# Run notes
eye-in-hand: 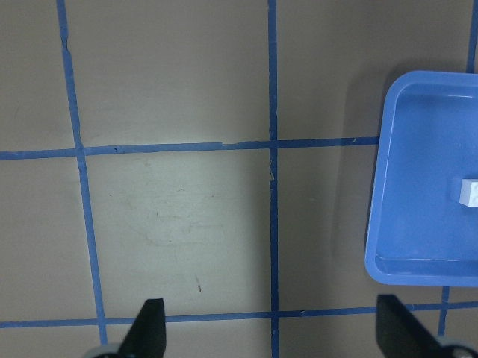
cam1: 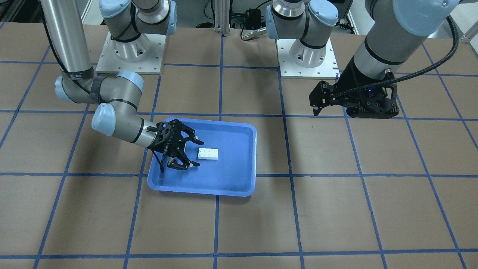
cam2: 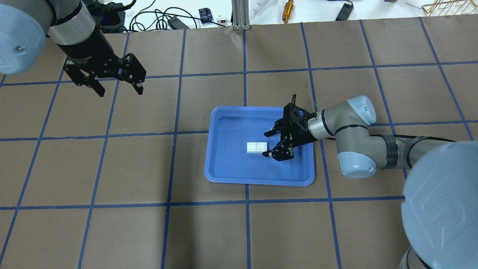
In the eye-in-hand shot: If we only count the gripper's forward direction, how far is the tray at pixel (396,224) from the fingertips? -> Approximately 29.9 cm.
